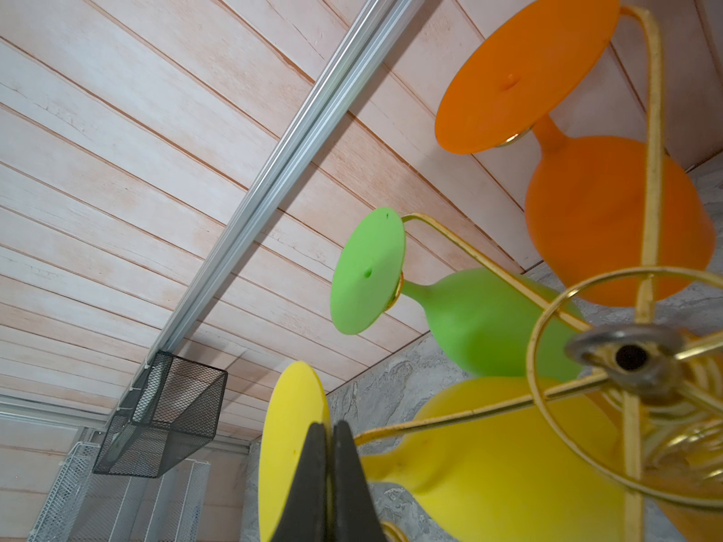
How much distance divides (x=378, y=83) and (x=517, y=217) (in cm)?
24.9

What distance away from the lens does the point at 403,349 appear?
23.48 inches

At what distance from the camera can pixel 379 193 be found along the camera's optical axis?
381 millimetres

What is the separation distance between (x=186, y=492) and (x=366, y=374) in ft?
1.716

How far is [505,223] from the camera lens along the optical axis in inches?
16.87

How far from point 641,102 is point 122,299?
0.718 meters

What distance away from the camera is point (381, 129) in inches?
12.86

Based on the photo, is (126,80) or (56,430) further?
(56,430)

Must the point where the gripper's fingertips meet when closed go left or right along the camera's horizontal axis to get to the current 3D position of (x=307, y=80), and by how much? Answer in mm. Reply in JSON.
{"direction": "left", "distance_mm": 41}

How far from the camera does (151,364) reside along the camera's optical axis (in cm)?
47.6

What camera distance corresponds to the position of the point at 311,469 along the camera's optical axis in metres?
0.071

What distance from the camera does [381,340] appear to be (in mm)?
599

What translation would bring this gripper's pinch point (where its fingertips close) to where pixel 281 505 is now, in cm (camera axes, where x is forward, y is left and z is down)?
(1.2, 1.6, 2.9)

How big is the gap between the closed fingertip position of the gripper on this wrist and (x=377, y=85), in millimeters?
299

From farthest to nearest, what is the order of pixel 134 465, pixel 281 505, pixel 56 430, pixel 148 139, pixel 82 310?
pixel 56 430 > pixel 134 465 > pixel 82 310 > pixel 148 139 > pixel 281 505

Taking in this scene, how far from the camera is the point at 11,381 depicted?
0.580m

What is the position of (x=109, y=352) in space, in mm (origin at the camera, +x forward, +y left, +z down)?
(554, 505, 154)

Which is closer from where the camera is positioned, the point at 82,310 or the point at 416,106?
the point at 416,106

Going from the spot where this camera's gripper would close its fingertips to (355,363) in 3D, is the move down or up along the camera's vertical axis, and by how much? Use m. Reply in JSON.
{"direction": "down", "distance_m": 0.136}

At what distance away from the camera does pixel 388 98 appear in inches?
12.03

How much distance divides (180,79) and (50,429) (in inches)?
33.99

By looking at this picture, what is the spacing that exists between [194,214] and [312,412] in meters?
0.356

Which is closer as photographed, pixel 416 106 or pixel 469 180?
pixel 416 106

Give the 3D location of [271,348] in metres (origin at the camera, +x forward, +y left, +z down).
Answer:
(0.597, 0.185, 0.146)

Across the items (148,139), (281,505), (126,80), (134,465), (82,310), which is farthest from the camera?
(134,465)

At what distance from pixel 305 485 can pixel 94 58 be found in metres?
0.372

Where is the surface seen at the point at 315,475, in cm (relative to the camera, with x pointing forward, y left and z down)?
(6.9, 1.1, 4.4)
